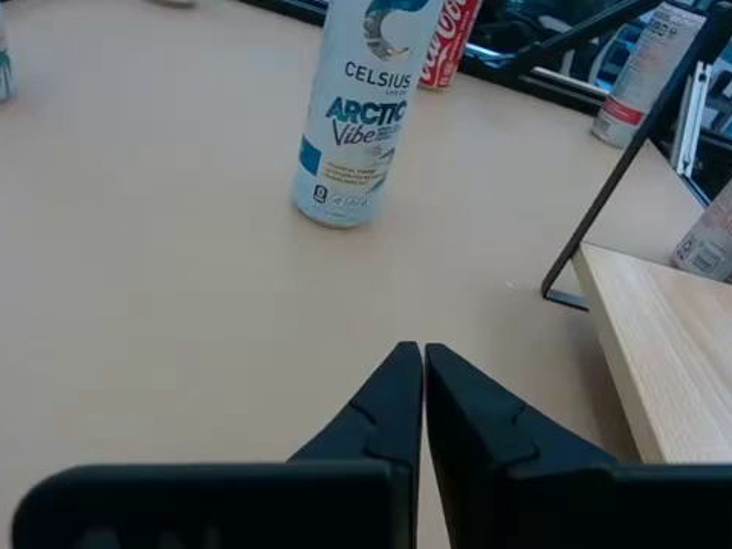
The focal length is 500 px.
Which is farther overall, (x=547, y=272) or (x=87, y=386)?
(x=547, y=272)

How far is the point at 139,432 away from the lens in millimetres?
194

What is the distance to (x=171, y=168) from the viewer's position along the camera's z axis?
34.8cm

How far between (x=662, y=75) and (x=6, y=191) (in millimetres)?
655

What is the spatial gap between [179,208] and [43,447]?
0.18 metres

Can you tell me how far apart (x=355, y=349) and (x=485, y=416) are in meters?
0.20

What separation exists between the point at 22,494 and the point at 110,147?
0.824 feet

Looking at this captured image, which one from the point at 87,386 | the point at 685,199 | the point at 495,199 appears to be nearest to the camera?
the point at 87,386

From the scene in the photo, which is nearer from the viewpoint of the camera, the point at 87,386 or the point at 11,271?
the point at 87,386

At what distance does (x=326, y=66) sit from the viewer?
27.9 centimetres

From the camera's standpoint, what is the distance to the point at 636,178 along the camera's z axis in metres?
0.58

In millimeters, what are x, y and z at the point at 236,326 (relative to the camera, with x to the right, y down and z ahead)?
(-66, 27, 254)

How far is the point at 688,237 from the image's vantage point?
403 millimetres

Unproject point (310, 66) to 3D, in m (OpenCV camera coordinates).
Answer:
(-0.062, -0.234, 0.559)

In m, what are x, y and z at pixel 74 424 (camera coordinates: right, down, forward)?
(-0.111, 0.057, 0.189)

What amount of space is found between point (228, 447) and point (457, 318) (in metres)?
0.16

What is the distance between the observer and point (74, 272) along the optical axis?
0.25m

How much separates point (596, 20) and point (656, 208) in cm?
29.8

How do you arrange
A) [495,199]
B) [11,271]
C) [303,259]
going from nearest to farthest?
1. [11,271]
2. [303,259]
3. [495,199]

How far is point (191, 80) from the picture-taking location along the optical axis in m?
0.44

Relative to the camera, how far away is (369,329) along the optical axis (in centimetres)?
28.0

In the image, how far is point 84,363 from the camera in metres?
0.21

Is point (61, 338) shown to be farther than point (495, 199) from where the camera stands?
No
